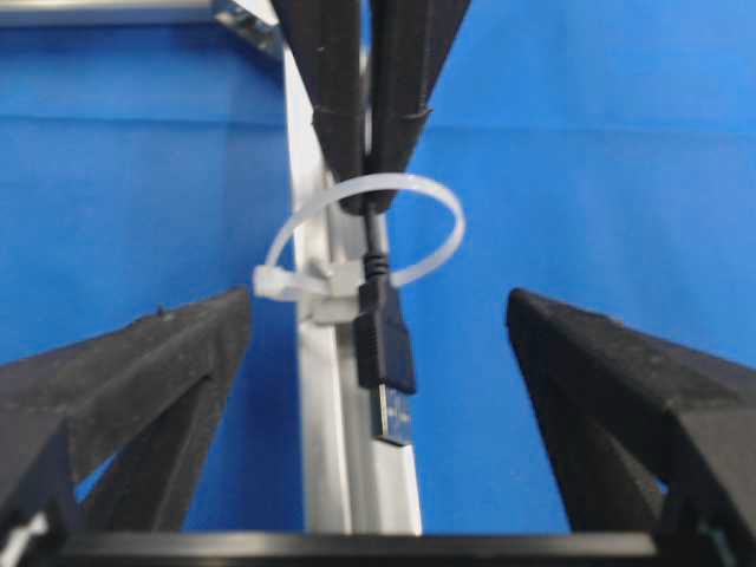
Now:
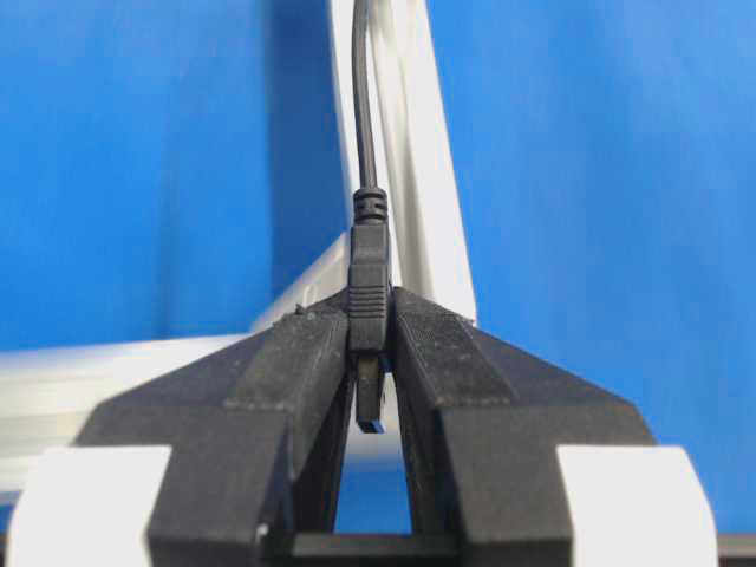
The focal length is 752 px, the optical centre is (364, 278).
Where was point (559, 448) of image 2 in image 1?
out of view
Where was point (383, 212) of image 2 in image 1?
moved
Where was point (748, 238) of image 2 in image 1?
out of view
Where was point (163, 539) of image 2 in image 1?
out of view
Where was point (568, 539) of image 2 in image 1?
out of view
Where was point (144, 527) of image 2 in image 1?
out of view
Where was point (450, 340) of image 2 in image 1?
on the gripper
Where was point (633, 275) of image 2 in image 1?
out of view
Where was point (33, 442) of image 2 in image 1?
out of view
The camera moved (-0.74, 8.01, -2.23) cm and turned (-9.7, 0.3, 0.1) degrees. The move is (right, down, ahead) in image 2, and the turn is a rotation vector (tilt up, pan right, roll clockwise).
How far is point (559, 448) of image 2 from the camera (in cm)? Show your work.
Same point in image 1: out of view, so can't triangulate
Depth ~ 6.9 cm
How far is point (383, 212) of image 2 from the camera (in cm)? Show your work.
Same point in image 1: it moved, so can't triangulate
Depth ~ 16.2 cm
